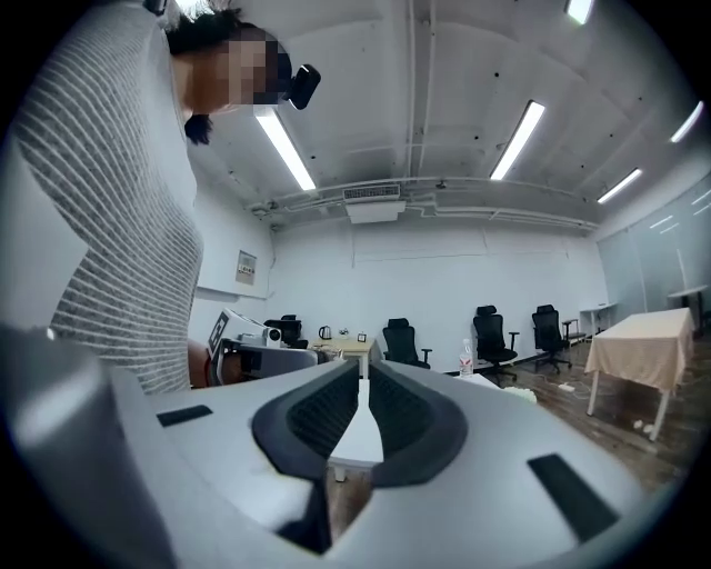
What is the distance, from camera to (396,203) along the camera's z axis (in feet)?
8.19

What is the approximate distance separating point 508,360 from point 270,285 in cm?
427.8

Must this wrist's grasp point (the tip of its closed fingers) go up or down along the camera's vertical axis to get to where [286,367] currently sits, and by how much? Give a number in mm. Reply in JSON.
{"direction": "down", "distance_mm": 31}

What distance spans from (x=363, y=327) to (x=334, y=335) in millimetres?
529

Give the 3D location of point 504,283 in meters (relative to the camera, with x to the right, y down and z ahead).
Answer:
(2.677, 0.099, 2.534)

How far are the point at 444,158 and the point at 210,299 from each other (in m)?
4.33

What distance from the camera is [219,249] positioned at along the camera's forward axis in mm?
2110

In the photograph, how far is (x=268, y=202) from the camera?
236.6cm

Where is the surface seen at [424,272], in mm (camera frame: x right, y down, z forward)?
(1140, -102, 2827)

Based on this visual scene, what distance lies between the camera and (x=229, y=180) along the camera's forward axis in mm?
2025

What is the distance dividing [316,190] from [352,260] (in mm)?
1357

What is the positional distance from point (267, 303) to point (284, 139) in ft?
9.44

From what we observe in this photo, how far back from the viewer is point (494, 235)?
2.73 metres

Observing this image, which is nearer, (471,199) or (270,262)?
(471,199)

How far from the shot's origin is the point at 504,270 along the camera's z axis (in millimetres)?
2577

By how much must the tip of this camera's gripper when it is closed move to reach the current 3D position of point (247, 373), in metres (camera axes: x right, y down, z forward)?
(-0.119, 0.054, 0.046)

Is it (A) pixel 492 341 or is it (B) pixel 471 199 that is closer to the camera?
(A) pixel 492 341

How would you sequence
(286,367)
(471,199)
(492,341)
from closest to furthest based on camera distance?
(286,367), (492,341), (471,199)

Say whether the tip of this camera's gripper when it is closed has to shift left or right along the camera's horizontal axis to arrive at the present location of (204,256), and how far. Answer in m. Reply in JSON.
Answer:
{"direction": "left", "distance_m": 2.178}

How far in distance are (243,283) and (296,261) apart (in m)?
1.08

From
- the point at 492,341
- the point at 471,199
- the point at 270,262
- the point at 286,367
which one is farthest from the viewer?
the point at 270,262

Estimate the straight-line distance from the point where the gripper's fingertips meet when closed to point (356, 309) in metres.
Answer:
2.82

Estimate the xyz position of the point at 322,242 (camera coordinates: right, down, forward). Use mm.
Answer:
(-733, -711, 3245)

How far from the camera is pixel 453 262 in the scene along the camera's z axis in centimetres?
277.5

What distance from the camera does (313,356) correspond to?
142 millimetres

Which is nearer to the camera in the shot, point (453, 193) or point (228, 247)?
point (228, 247)

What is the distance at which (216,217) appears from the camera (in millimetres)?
2015
